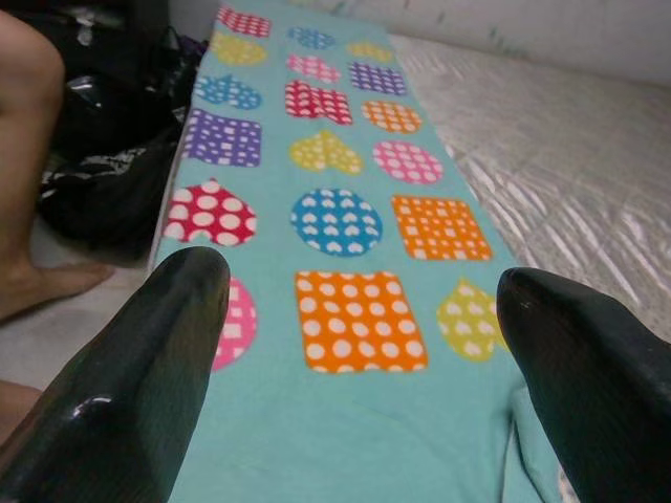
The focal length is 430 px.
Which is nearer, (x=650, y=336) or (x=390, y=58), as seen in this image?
(x=650, y=336)

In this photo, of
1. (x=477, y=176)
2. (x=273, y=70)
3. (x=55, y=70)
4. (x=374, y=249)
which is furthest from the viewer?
(x=273, y=70)

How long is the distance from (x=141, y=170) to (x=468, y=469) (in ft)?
2.511

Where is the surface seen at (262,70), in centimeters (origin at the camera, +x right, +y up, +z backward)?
(-15.8, 37.1, -87.5)

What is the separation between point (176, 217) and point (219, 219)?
5.2cm

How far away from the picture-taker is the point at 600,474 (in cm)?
6.7

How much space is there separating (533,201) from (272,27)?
0.751m

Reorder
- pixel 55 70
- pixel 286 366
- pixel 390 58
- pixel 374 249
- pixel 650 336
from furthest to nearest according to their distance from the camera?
pixel 390 58 > pixel 55 70 > pixel 374 249 > pixel 286 366 > pixel 650 336

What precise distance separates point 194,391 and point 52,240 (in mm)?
1069

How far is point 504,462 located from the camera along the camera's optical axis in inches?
15.21

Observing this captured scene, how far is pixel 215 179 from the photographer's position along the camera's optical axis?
60.4 cm

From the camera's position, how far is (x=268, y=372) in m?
0.412

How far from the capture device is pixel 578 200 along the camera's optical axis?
0.799 metres

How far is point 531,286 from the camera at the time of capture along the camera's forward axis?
3.48 inches

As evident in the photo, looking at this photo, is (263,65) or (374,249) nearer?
(374,249)

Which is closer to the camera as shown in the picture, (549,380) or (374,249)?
(549,380)

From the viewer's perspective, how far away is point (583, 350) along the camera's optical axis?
6.9 centimetres

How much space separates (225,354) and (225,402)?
50 mm

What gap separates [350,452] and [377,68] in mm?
911

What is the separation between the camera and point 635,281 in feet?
2.151

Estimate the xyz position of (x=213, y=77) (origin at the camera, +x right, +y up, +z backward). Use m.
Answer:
(-0.239, 0.329, -0.805)

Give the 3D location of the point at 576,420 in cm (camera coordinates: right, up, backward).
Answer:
(4.0, -2.9, -7.2)

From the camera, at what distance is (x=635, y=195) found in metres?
0.868
